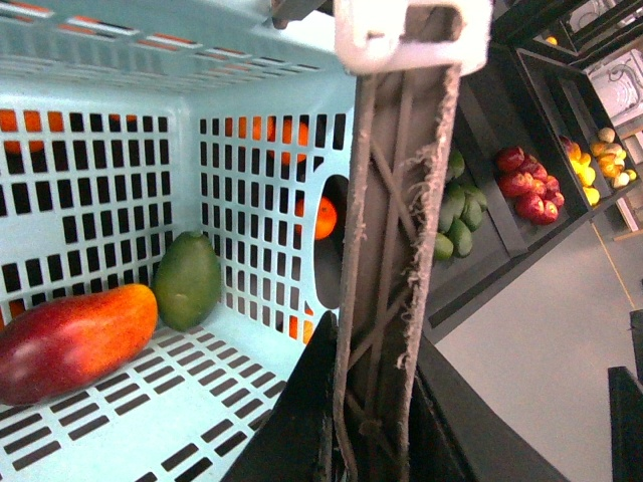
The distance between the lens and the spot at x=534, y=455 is 59 millimetres.
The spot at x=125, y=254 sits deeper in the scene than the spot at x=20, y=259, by 58 millimetres.
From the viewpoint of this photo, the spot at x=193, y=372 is 303 millimetres away.
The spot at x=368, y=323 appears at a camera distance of 68 millimetres.
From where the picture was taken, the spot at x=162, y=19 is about 142 millimetres away.
